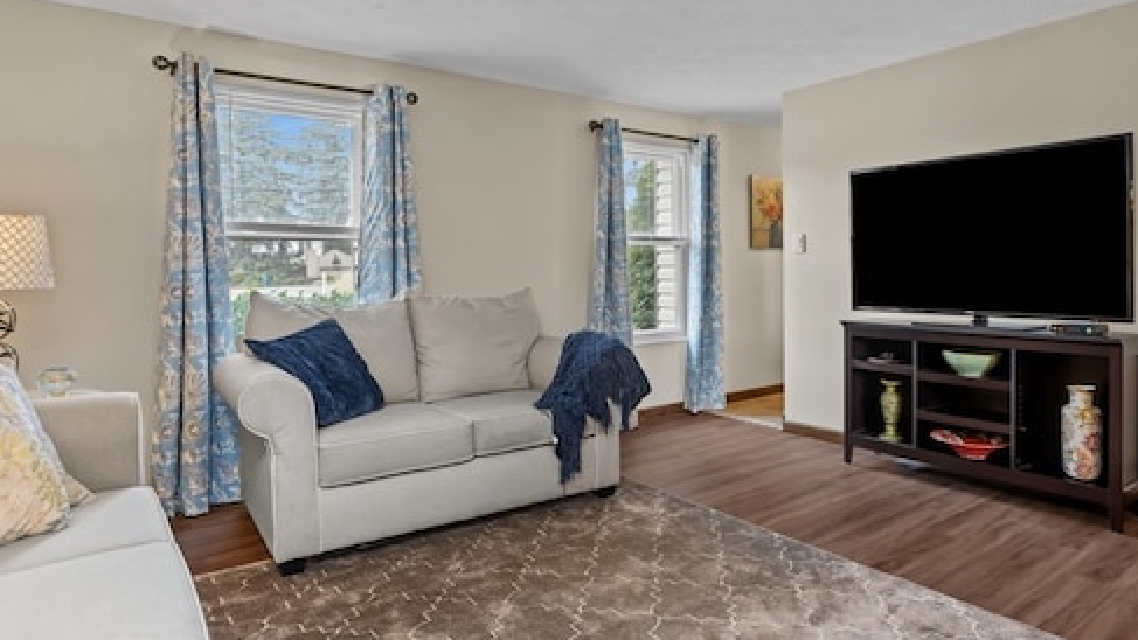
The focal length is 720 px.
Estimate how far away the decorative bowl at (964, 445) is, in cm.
346.1
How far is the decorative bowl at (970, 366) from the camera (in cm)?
345.3
